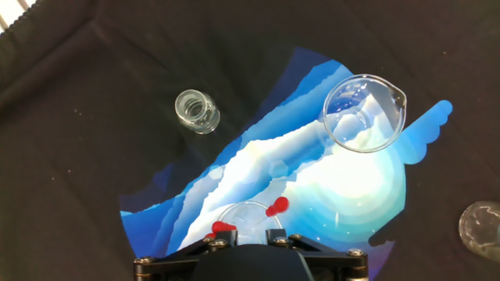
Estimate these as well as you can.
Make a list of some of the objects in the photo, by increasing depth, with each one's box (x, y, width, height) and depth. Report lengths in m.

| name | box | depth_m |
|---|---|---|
| clear glass cup | [175, 89, 45, 45] | 0.402 |
| clear glass cup | [459, 201, 41, 60] | 0.432 |
| clear glass cup | [217, 201, 65, 44] | 0.450 |
| clear glass cup | [319, 74, 88, 79] | 0.454 |

